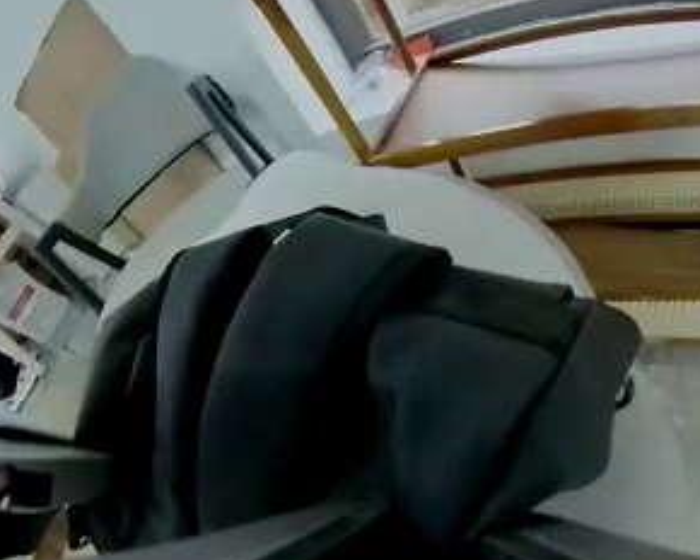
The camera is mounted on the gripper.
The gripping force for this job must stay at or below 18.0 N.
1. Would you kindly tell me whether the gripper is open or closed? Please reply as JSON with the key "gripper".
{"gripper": "open"}
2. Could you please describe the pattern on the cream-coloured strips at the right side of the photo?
Rows of small dots or holes
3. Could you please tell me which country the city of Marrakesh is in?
Morocco
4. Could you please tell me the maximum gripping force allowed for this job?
18.0 N
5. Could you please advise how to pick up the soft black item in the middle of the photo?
Grip a raised fold of the fabric firmly and lift slowly so that it doesn't snag or slip.
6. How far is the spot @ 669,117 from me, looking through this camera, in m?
0.239 m.
